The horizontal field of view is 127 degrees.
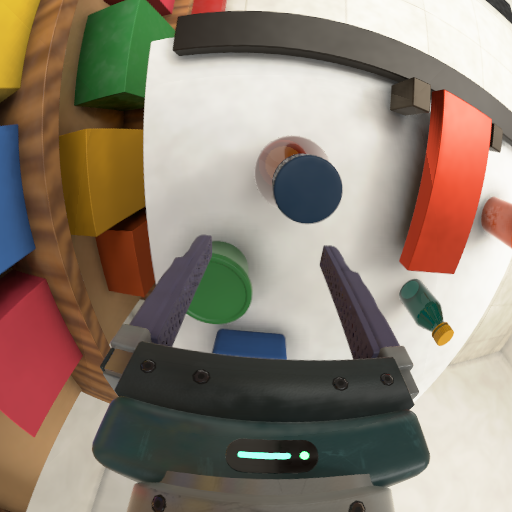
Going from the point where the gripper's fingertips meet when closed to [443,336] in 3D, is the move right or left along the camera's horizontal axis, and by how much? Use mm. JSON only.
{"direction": "right", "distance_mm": 223}

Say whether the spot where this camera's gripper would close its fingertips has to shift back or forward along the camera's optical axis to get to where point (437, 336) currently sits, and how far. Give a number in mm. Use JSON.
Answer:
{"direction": "forward", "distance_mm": 45}

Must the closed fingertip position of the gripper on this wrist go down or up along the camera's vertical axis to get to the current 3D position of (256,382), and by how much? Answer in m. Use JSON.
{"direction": "down", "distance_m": 0.036}

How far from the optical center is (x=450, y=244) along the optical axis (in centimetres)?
21.0

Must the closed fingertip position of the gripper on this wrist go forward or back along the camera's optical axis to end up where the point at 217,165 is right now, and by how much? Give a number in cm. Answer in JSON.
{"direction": "forward", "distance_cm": 7.7}

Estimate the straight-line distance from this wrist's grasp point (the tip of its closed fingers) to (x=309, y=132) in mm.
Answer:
150

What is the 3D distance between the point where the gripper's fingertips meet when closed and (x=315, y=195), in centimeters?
7.6

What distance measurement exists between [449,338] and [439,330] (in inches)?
0.91

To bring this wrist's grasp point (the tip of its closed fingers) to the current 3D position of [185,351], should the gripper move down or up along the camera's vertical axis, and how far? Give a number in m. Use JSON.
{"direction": "down", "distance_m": 0.031}

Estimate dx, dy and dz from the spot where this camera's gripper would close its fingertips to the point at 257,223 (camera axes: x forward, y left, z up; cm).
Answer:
(10.6, 0.6, 3.5)

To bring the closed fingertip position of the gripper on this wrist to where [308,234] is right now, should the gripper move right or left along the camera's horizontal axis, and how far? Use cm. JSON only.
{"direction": "right", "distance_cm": 5.6}

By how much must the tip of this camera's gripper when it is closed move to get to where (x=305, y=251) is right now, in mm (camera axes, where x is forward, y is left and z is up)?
(120, -54, 2)

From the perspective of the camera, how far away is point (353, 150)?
22.7 centimetres

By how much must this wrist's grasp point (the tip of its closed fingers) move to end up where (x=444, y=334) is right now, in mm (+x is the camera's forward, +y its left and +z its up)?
(37, -223, -100)

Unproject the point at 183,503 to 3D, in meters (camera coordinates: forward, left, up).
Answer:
(0.019, 0.011, -0.038)

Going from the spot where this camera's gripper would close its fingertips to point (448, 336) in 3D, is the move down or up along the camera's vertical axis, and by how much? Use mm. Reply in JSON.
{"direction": "down", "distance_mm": 106}

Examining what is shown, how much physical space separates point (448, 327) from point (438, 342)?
0.074 ft

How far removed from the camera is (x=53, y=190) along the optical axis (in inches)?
7.91

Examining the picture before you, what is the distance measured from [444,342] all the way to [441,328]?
23mm

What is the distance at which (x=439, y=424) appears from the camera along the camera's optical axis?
1183mm
